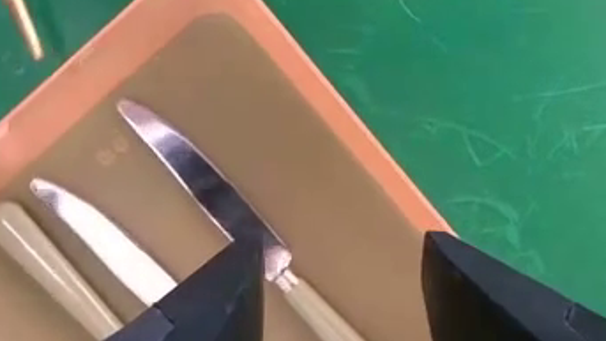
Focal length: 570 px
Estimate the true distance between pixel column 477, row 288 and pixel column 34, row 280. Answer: ~26.7 cm
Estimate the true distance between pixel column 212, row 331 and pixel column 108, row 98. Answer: ~24.3 cm
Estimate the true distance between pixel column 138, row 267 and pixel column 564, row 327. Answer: ~25.3 cm
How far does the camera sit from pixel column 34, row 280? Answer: ~29.2 cm
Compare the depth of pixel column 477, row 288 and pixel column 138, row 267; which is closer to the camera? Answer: pixel column 477, row 288
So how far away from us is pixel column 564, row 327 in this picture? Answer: ~7.1 cm
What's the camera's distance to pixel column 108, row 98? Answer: ~28.8 cm
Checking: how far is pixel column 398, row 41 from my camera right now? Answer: ~29.3 cm
